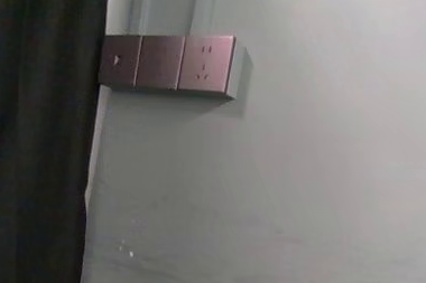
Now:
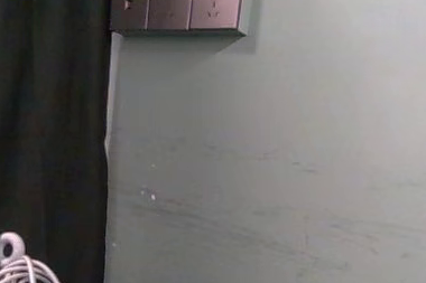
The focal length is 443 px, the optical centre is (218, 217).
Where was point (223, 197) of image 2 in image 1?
[203, 260]
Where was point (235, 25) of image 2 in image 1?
[224, 89]
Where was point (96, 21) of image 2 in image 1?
[85, 74]
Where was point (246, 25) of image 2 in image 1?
[234, 89]
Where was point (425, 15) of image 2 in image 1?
[413, 93]
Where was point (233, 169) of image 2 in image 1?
[215, 232]
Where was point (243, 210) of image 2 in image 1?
[223, 275]
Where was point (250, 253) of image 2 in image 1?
out of view
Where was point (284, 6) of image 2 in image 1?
[273, 73]
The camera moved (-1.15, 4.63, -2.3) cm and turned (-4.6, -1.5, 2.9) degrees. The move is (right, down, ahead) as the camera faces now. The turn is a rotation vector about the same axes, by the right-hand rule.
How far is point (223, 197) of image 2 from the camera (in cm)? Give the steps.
Same point in image 1: (203, 260)
Lens distortion: small
With the camera's turn undone = (203, 260) rotated by (4.6, 1.5, -2.9) degrees = (216, 225)
Disparity in y = 225 - 197 = 28 px
Pixels from centre = 225 - 217 = 8 px
Depth = (focal length × move down - pixels from centre × move ahead) / disparity = (443 × 4.63 - 8 × (-2.3)) / 28 = (2051.09 - (-18.4)) / 28 = 2069.49 / 28 = 73.9 cm
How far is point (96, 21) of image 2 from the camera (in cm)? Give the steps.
Same point in image 1: (85, 74)
Lens distortion: small
With the camera's turn undone = (85, 74) rotated by (4.6, 1.5, -2.9) degrees = (86, 42)
Disparity in y = 42 - 21 = 21 px
Pixels from centre = 42 - 217 = -175 px
Depth = (focal length × move down - pixels from centre × move ahead) / disparity = (443 × 4.63 - (-175) × (-2.3)) / 21 = (2051.09 - 402.5) / 21 = 1648.59 / 21 = 78.5 cm
